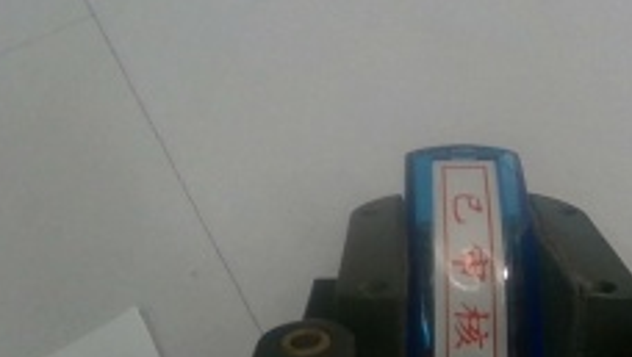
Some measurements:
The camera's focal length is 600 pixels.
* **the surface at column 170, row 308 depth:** 6.3 in
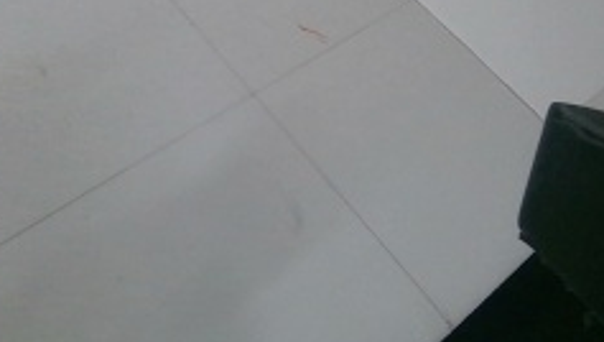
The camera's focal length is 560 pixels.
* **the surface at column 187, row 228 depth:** 7.1 in
